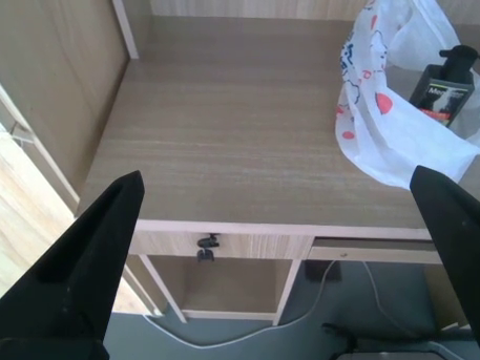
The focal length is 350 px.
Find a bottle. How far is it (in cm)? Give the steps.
Position in the image: (445, 81)
Edges: (426, 66), (470, 94)
Size in pixels = sqrt((470 - 426)^2 + (94 - 66)^2) = 52 px
Real size: about 6.7 cm
Depth = focal length * real size / size in pixels = 350 * 6.7 / 52 = 45.1 cm
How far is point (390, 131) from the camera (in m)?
0.426
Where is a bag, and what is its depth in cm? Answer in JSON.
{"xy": [391, 115], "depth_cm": 41.5}
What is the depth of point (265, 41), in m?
0.644
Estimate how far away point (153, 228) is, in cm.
43.5
